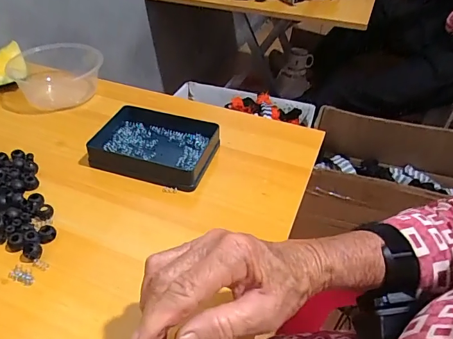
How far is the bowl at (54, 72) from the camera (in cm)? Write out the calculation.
Edges: (5, 71), (99, 71)
True span ≈ 15.5 cm
Span in the image = 99 − 5 = 94 px
Focal length ≈ 390 px
Depth = focal length × true span ÷ span in the image = 390 × 15.5 ÷ 94 = 64.3 cm
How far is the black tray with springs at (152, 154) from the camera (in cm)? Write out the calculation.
Edges: (97, 131), (211, 161)
True span ≈ 15.5 cm
Span in the image = √((211 − 97)² + (161 − 131)²) = 118 px
Depth = focal length × true span ÷ span in the image = 390 × 15.5 ÷ 118 = 51.2 cm
